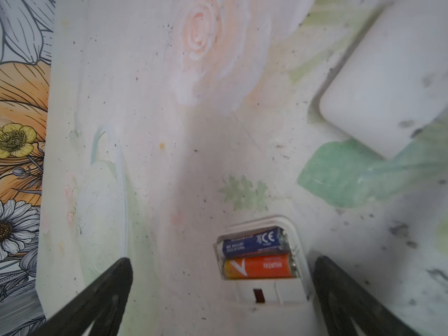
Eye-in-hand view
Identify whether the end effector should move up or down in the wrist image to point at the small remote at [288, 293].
down
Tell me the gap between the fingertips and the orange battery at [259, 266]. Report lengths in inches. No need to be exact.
1
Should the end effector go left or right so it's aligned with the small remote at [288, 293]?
right
